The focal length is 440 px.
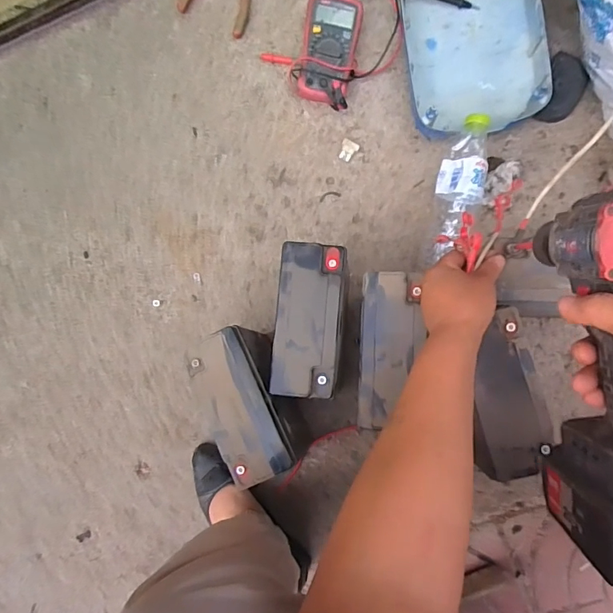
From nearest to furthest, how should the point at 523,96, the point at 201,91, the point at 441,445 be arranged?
the point at 441,445 → the point at 523,96 → the point at 201,91

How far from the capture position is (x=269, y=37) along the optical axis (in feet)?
2.235

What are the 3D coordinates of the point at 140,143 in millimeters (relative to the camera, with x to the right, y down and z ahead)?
(-258, -252, 700)

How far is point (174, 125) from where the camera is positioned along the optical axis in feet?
2.285

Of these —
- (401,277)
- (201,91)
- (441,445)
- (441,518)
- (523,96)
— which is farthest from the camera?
(201,91)

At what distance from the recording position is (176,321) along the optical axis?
2.263 ft

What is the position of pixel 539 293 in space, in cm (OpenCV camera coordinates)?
(25.3, -1.3, 46.9)

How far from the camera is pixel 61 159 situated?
717 millimetres

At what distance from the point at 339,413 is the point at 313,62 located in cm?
50.4

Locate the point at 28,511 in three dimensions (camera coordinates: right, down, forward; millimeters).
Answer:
(-465, 345, 729)

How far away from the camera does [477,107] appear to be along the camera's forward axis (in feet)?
2.117

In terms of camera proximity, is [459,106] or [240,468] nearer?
[240,468]

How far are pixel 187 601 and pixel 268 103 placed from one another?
25.54 inches

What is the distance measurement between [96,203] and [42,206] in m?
0.088

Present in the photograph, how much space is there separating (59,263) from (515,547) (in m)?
0.829

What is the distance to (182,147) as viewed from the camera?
696 mm

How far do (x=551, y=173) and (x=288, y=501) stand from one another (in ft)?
2.006

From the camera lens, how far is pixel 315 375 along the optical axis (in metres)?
0.486

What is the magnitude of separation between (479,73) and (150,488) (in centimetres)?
79.7

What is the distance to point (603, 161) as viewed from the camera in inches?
24.65

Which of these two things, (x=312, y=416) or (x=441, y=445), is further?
(x=312, y=416)

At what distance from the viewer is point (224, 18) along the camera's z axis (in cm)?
68.7

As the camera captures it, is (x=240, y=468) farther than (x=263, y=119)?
No
